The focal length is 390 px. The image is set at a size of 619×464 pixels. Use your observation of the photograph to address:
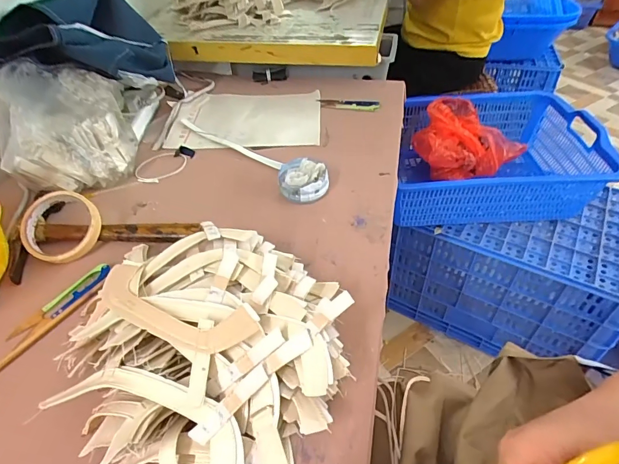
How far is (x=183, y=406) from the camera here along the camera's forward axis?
29.2 centimetres

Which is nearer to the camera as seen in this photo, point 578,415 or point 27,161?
point 578,415

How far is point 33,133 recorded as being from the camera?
20.26 inches

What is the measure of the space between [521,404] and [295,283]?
0.253 meters

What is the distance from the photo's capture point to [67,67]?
54.1 cm

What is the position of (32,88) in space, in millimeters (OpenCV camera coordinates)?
(-377, -196, 532)

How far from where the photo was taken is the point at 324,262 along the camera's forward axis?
47.0 centimetres

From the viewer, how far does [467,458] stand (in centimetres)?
34.1

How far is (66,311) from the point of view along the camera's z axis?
42.6 cm

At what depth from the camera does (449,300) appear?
1077 millimetres

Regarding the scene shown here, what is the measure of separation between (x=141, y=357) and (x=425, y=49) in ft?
3.474

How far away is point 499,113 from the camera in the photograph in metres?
1.079

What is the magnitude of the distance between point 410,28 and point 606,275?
2.512 ft

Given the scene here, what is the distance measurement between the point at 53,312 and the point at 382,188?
0.436 metres

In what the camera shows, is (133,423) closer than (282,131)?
Yes

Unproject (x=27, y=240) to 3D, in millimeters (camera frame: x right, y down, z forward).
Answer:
(-343, 10, 477)

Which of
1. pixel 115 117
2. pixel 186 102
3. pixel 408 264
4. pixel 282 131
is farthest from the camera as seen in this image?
pixel 408 264

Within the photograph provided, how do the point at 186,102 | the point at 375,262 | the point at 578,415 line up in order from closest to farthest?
1. the point at 578,415
2. the point at 375,262
3. the point at 186,102

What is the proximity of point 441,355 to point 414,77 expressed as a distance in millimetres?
802

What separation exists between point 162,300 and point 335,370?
16.0 centimetres

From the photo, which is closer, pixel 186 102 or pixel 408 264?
pixel 186 102

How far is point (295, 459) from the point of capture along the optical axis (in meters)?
0.319

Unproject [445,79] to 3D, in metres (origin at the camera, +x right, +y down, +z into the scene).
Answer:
(0.400, -0.450, 1.153)
